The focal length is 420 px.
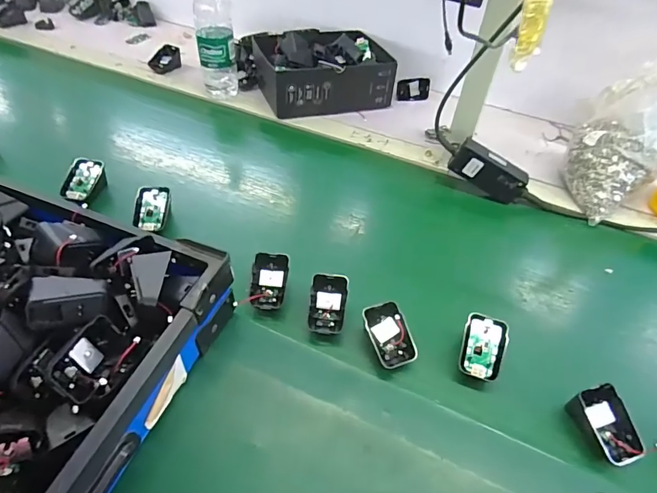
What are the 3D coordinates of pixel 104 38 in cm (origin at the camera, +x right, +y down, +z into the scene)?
(-54.0, -50.3, 102.7)

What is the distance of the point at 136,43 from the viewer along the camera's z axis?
1032 millimetres

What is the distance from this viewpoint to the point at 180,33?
111.1cm

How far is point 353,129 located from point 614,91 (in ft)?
1.467

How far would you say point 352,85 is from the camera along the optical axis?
80.3cm

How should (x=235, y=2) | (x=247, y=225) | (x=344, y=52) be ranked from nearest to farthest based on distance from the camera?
(x=247, y=225)
(x=344, y=52)
(x=235, y=2)

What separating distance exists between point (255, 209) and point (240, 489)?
0.374m

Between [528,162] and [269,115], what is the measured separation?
0.486m

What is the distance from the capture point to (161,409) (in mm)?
397

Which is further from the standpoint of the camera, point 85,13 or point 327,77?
point 85,13

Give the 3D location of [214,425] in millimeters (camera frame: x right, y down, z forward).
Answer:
(-110, 172, 410)

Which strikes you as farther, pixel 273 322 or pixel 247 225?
pixel 247 225

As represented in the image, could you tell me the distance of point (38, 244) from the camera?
0.439m

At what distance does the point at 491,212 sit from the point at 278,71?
45.0 cm

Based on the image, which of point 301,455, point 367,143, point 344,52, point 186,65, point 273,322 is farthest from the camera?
point 186,65

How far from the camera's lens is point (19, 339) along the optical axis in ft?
1.199

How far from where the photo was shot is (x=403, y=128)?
902mm

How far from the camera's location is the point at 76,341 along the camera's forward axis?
360 mm

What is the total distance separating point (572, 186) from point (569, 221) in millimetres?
56

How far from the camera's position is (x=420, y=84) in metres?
0.898

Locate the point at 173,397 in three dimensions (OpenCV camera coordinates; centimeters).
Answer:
(-15.4, 15.0, 42.1)

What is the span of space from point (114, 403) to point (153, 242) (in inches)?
6.82

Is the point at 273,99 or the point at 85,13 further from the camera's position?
the point at 85,13
